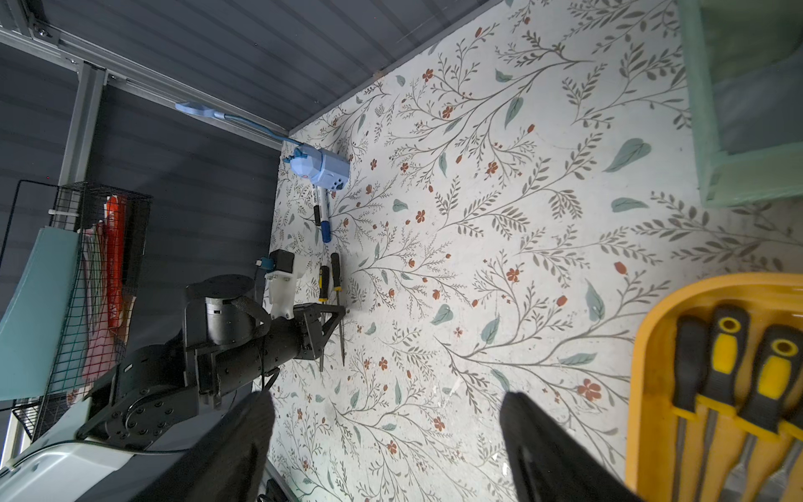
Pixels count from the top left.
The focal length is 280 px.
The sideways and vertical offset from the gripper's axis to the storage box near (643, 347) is 0.149 metres right and 0.036 metres down.
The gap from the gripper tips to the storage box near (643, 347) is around 0.166 metres.
